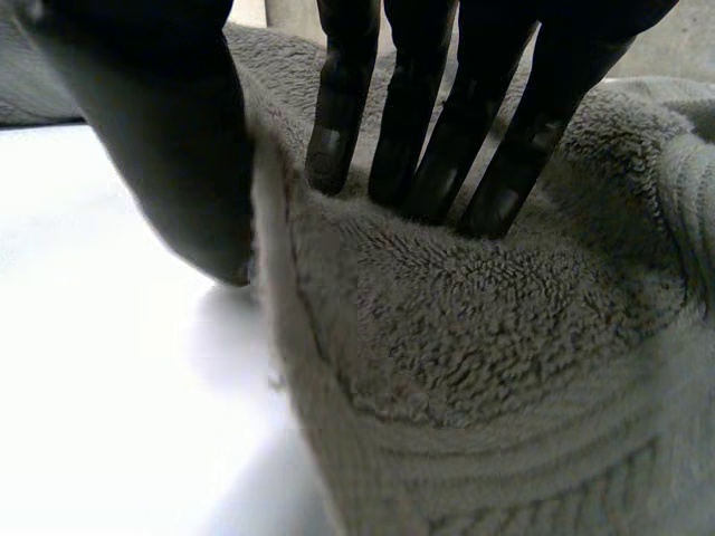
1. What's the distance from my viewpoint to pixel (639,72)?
54.0 cm
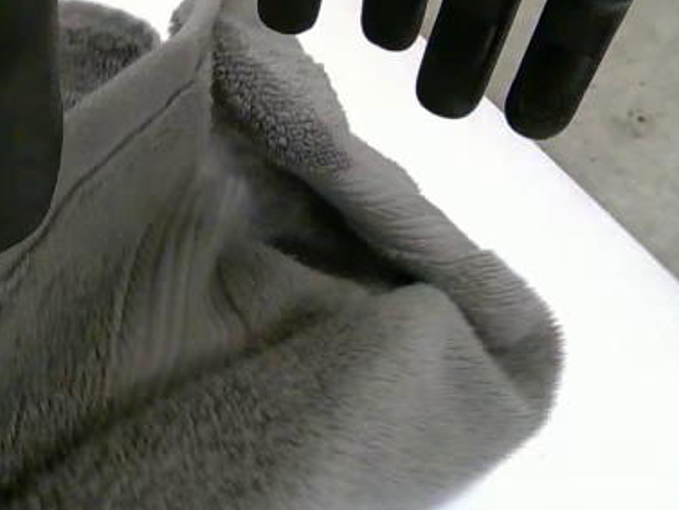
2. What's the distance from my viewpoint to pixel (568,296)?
54.2 cm
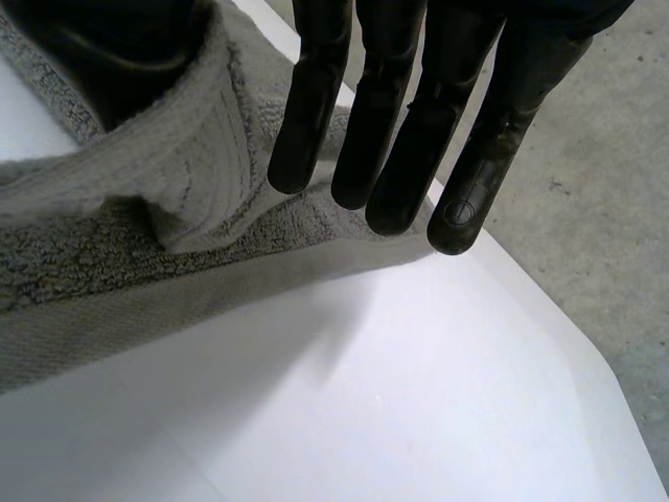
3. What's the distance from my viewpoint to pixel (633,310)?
55.3 cm
